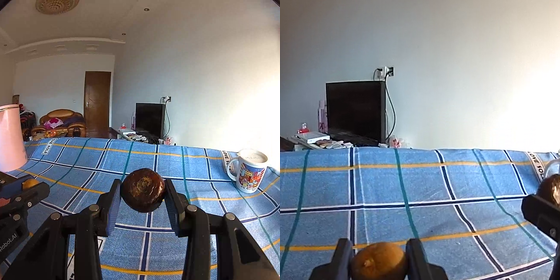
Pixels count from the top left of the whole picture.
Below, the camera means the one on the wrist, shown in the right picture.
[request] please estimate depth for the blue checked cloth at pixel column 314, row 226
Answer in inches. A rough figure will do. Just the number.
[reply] 11
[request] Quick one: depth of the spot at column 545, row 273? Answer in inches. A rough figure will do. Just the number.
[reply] 8
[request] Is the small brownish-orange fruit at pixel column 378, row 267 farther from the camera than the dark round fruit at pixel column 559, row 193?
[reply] no
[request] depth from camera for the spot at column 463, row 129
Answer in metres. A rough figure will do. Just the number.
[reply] 1.43
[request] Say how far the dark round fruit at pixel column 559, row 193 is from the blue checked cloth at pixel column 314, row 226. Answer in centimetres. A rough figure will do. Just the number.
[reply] 28
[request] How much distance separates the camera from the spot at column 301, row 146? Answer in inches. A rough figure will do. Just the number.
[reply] 84
